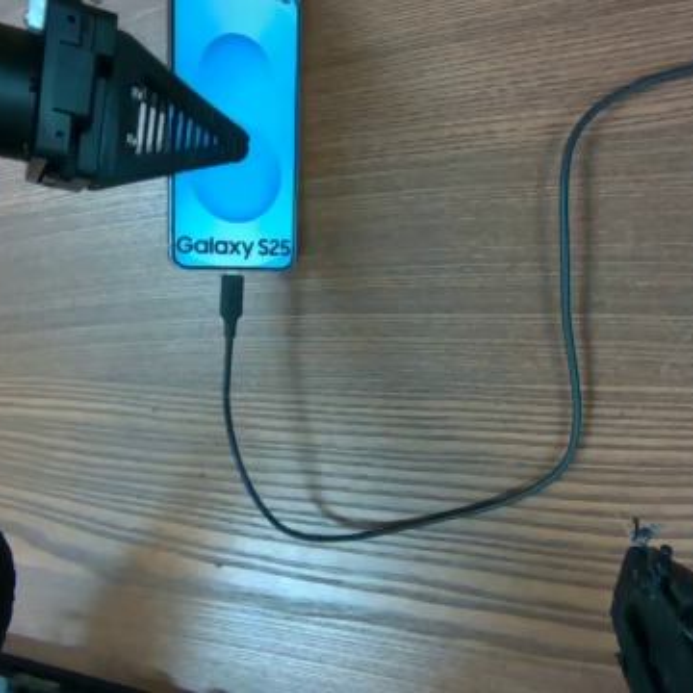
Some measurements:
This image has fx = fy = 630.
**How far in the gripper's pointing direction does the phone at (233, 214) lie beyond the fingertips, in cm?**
27.4 centimeters.

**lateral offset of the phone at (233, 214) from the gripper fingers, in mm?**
Left 47 millimeters.

